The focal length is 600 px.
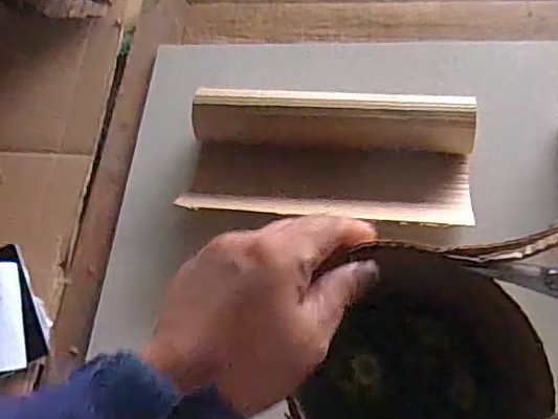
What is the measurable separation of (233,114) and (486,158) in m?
0.39

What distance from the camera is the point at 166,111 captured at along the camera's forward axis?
98.1 centimetres

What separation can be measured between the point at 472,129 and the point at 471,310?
1.687 feet

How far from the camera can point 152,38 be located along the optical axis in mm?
1094

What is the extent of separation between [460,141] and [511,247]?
0.56m

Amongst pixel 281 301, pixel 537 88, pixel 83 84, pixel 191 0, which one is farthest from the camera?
pixel 191 0

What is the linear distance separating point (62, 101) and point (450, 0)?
67.9 centimetres

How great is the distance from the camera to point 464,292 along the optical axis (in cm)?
35.3

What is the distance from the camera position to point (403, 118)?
0.85 metres

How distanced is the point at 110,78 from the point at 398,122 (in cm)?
46.6

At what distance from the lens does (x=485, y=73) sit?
920 millimetres

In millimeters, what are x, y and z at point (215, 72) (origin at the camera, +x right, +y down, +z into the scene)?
(-104, -224, 1000)

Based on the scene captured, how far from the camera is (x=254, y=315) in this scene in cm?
25.9

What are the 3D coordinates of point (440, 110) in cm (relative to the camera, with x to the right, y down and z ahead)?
(22.7, -13.9, 83.2)

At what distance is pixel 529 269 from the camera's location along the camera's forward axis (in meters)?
0.30

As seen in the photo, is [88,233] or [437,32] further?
[437,32]

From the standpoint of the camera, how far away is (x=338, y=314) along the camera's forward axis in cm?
28.2

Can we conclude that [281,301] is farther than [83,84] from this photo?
No

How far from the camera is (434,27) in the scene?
1.00 meters

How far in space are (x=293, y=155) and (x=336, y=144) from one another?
0.214 ft

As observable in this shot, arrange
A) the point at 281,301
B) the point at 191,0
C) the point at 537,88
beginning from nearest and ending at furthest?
the point at 281,301 < the point at 537,88 < the point at 191,0

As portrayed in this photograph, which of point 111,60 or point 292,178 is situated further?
point 111,60

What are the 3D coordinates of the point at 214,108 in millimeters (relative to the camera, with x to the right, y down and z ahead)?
(-93, -146, 883)
